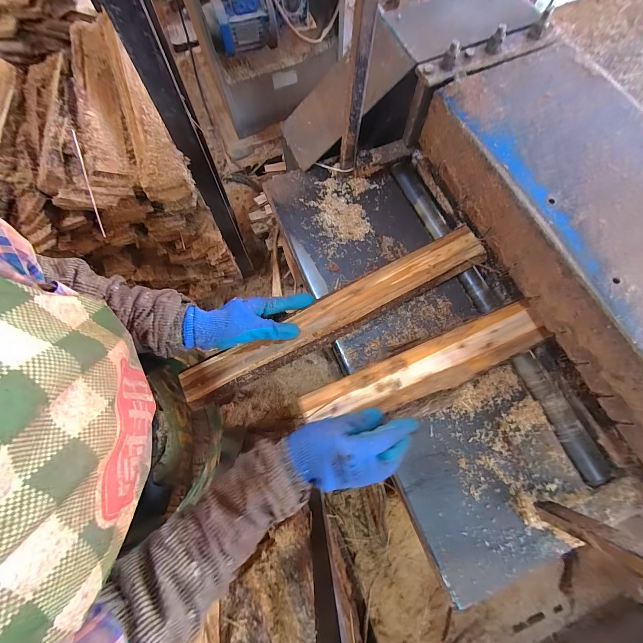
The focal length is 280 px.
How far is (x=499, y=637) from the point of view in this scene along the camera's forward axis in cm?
99.0

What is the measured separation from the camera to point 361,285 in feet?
1.425

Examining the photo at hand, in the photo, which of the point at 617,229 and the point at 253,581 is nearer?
the point at 617,229

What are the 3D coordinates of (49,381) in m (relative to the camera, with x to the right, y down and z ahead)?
(-0.174, 0.038, 0.177)

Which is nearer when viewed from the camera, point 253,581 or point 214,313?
point 214,313

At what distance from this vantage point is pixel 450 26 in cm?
45.0

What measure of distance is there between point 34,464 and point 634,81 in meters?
1.296

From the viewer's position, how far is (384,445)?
324 mm

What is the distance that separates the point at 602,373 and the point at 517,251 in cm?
18.1

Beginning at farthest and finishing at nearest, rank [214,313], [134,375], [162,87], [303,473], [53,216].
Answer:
[53,216]
[162,87]
[214,313]
[303,473]
[134,375]

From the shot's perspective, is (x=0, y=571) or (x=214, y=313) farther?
(x=214, y=313)

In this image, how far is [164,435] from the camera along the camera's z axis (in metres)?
0.371

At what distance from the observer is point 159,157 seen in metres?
0.586

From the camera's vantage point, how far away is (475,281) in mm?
447

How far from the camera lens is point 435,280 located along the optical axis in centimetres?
43.3

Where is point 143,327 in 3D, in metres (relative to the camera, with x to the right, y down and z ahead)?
(-0.222, 0.008, 0.343)

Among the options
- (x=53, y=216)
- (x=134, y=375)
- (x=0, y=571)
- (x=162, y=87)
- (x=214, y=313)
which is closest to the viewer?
(x=0, y=571)

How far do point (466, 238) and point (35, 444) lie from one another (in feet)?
1.754

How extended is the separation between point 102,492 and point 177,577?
12.9 cm

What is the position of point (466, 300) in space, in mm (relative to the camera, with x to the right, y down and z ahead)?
(233, -33, 443)

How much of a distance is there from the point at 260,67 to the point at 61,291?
155.7 centimetres

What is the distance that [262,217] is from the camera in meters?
1.330

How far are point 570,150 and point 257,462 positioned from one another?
0.560 metres
